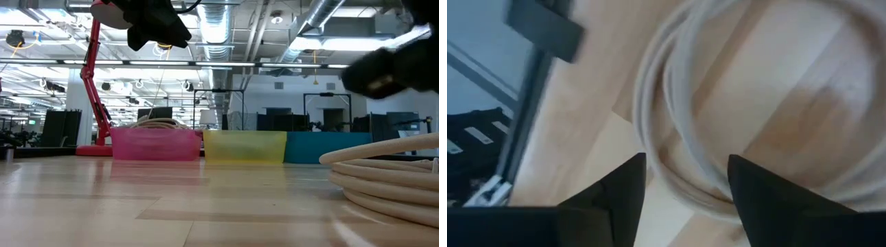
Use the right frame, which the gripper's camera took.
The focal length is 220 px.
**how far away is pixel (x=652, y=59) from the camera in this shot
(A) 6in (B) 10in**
A

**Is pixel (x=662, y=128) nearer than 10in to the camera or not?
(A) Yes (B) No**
A

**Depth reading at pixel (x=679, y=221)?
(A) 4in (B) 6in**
B

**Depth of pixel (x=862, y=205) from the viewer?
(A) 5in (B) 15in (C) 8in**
A

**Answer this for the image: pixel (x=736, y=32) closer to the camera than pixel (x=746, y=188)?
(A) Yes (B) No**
B

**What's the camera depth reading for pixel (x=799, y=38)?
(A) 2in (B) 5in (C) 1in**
B

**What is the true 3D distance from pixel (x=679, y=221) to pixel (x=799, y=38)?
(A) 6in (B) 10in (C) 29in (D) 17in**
A

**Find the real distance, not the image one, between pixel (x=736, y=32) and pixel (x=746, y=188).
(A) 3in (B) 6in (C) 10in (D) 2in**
A

